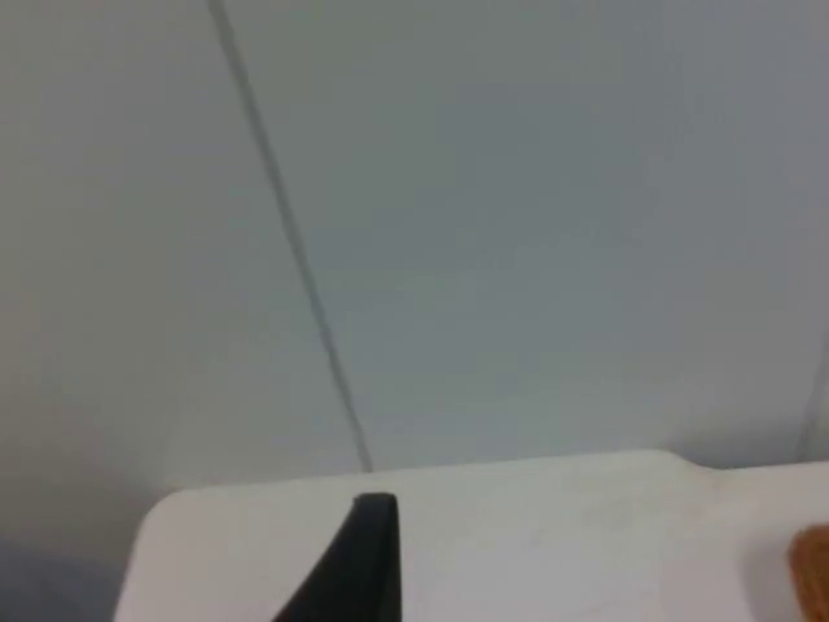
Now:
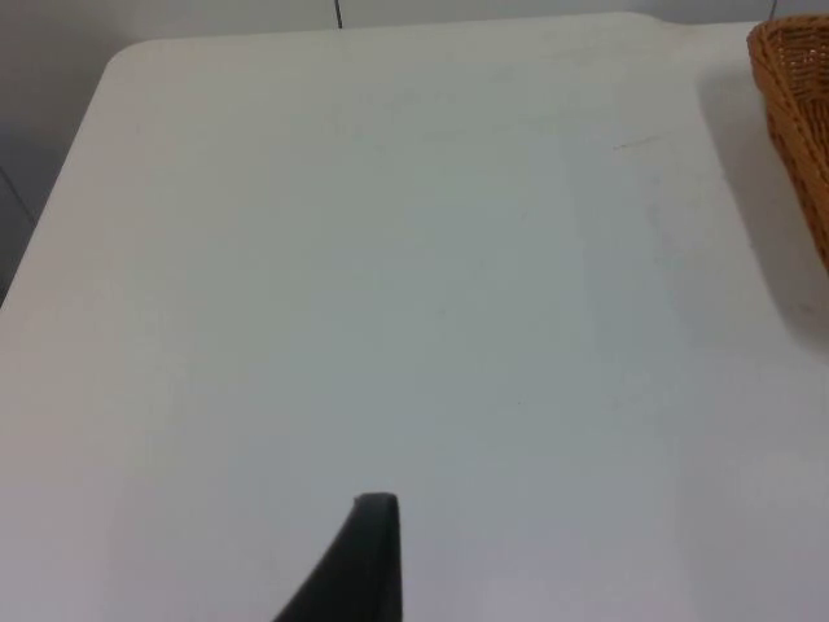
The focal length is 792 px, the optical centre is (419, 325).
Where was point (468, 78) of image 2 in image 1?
[498, 546]
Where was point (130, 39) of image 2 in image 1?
[164, 489]
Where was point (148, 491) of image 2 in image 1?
out of view
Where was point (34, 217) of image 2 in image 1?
out of view
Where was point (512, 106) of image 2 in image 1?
[545, 593]
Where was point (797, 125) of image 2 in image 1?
out of view
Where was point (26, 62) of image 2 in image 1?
[63, 511]
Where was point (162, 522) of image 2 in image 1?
out of view
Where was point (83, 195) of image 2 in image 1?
out of view
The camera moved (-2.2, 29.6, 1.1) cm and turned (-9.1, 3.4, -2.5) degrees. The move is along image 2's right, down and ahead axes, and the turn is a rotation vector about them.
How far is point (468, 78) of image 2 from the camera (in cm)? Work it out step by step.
Same point in image 1: (498, 546)
Lens distortion: small
With the camera's turn undone = (498, 546) rotated by (9.1, -3.4, 2.5) degrees = (442, 417)
Disparity in y = 417 - 78 = 339 px
Pixels from centre = 417 - 325 = 92 px
Depth = (focal length * move down - pixels from centre * move ahead) / disparity = (792 * 29.6 - 92 * 1.1) / 339 = (23443.2 - 101.2) / 339 = 23342 / 339 = 68.9 cm
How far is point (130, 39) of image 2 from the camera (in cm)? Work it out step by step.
Same point in image 1: (164, 489)
Lens distortion: small
With the camera's turn undone = (164, 489) rotated by (9.1, -3.4, 2.5) degrees = (112, 351)
Disparity in y = 351 - 39 = 312 px
Pixels from centre = 351 - 325 = 26 px
Depth = (focal length * move down - pixels from centre * move ahead) / disparity = (792 * 29.6 - 26 * 1.1) / 312 = (23443.2 - 28.6) / 312 = 23414.6 / 312 = 75.0 cm
